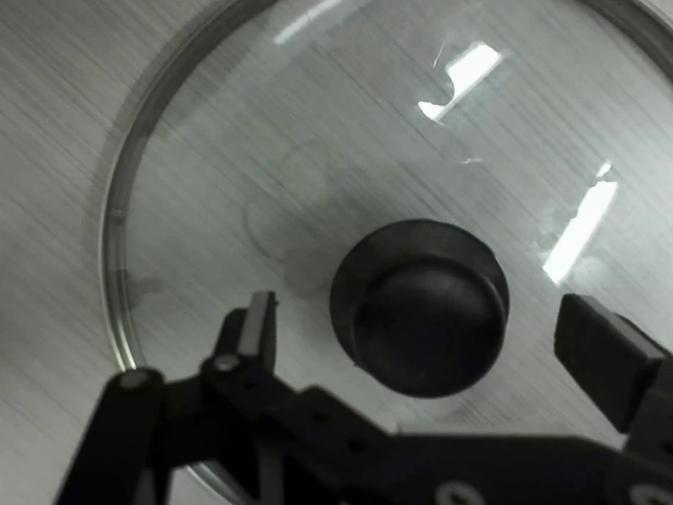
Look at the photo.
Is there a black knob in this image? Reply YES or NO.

YES

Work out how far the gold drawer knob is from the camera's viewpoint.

Not in frame

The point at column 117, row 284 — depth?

21.8 centimetres

